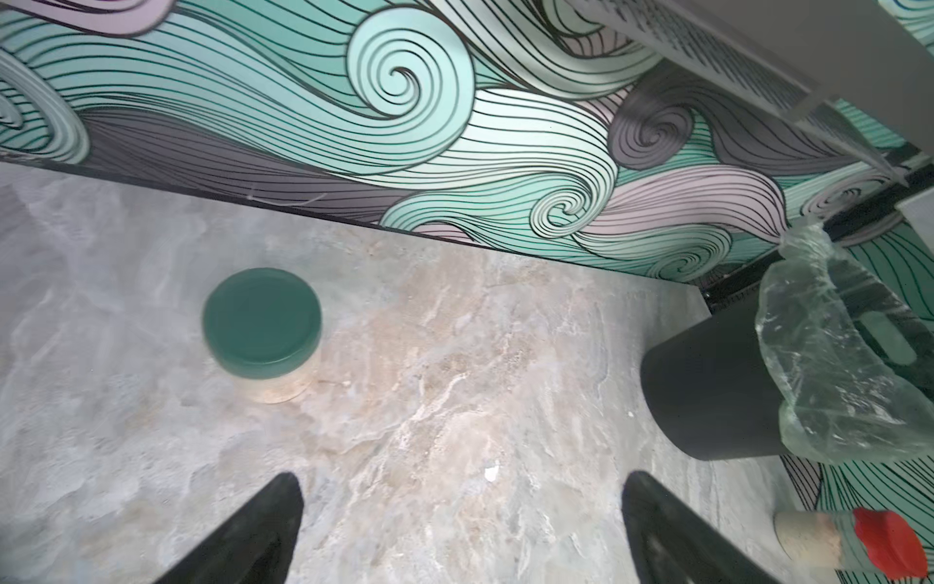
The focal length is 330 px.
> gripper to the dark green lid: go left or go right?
I'm going with left.
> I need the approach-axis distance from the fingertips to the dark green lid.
Close to 15.6cm.
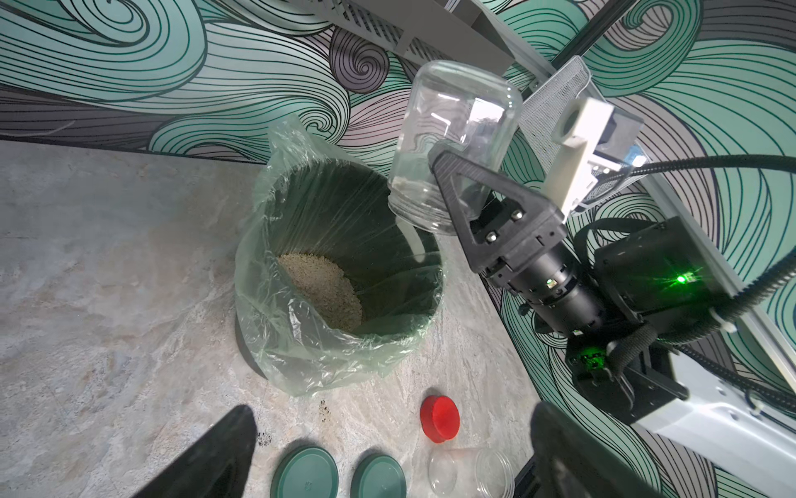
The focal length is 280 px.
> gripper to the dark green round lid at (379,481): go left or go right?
I'm going with left.
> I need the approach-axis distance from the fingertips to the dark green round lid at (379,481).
Close to 16.2cm.
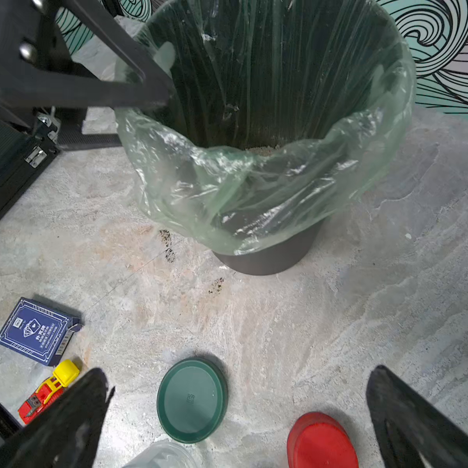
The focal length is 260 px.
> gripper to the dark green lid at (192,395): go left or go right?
I'm going with left.
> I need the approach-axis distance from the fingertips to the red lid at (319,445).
Close to 9.0cm.
